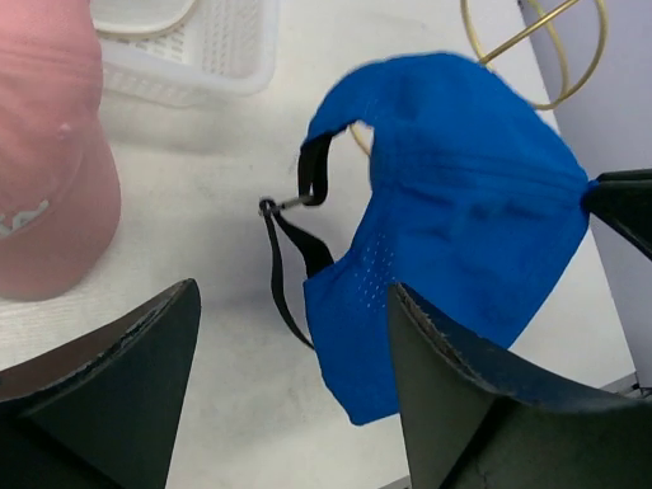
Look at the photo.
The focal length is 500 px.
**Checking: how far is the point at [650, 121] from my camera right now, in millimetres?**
754 mm

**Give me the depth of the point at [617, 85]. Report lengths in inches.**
30.9 in

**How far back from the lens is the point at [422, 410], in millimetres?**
104 mm

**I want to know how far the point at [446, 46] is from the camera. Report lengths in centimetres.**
69.9 cm

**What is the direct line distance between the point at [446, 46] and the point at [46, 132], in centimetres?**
62.1 cm

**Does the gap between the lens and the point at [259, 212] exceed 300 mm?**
yes

